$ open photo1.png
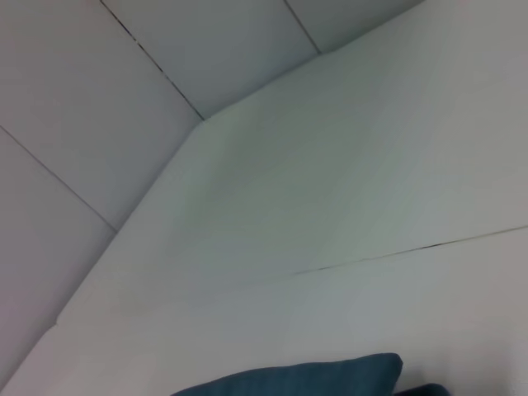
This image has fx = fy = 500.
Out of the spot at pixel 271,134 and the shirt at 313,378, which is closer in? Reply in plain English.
Looks like the shirt at 313,378.

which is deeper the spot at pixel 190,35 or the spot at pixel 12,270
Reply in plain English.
The spot at pixel 190,35 is further.

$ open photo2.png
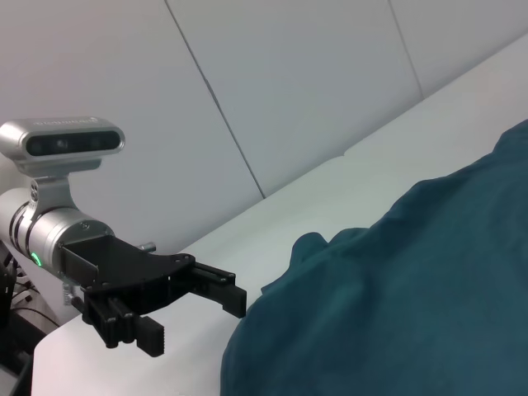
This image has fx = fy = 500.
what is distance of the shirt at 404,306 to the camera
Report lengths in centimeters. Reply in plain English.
The shirt at 404,306 sits about 43.0cm away.

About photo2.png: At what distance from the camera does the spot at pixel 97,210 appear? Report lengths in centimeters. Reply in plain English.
80.9cm.

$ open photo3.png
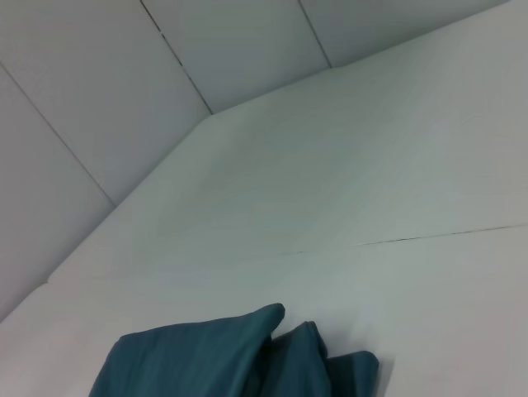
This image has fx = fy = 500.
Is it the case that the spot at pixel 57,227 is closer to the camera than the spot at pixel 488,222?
no

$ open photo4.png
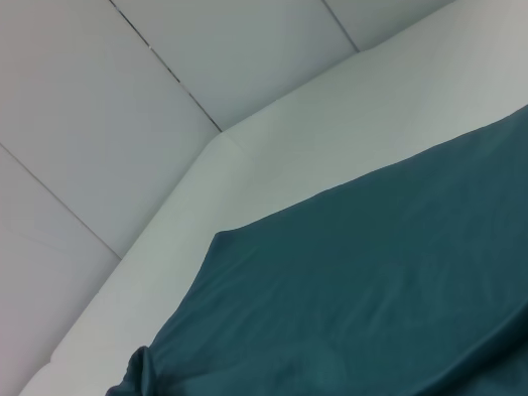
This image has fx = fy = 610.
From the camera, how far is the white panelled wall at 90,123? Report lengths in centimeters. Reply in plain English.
110.7cm, roughly.

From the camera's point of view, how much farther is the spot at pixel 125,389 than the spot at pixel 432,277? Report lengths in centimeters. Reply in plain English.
Close to 18.2cm.

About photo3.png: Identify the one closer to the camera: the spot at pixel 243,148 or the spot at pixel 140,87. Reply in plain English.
Looks like the spot at pixel 243,148.

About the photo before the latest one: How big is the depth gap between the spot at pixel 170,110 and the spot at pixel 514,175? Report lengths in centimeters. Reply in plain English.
76.5cm.

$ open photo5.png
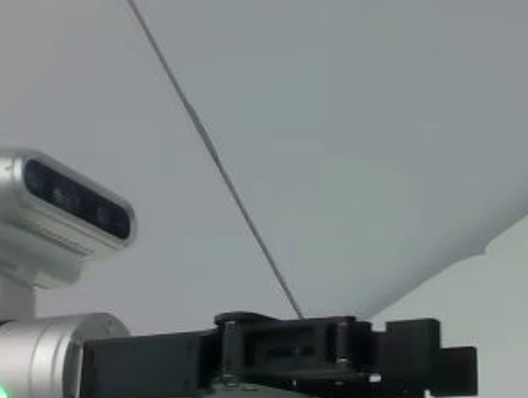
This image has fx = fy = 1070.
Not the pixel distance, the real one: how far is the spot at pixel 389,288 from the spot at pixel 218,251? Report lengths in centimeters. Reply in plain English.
15.6cm

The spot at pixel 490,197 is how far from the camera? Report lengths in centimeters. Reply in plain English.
It's 95.1cm away.

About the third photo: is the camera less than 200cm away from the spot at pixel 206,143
yes

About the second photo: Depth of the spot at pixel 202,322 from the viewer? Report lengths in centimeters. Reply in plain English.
Somewhere near 59.6cm.

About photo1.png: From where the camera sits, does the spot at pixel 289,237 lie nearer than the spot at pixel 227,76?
yes

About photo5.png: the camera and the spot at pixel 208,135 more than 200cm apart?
no

